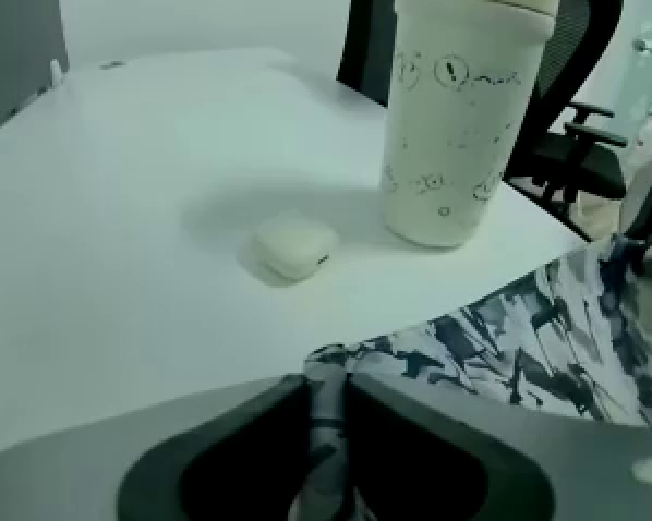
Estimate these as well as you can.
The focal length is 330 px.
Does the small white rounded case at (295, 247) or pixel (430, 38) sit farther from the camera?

the small white rounded case at (295, 247)

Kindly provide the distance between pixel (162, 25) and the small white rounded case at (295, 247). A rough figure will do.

908 mm

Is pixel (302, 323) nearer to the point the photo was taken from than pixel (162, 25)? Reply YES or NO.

YES

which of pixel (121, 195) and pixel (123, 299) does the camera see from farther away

pixel (121, 195)

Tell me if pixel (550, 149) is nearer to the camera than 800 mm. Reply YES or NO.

NO

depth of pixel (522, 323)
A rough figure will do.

172 mm

